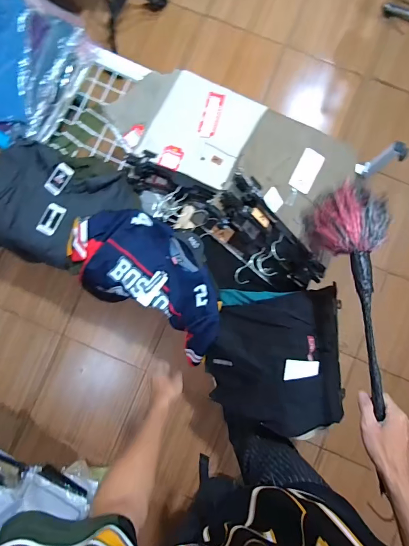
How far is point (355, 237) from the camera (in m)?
0.549
